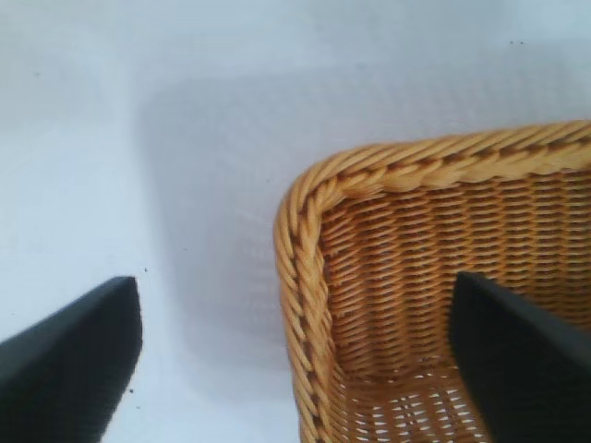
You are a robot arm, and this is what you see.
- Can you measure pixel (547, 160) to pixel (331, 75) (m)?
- roughly 0.116m
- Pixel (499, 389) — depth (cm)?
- roughly 10.1cm
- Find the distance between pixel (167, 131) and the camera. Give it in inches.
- roughly 10.6in
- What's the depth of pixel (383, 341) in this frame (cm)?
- roughly 29.1cm
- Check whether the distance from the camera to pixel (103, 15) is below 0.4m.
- yes
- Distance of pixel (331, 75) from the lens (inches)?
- roughly 10.3in
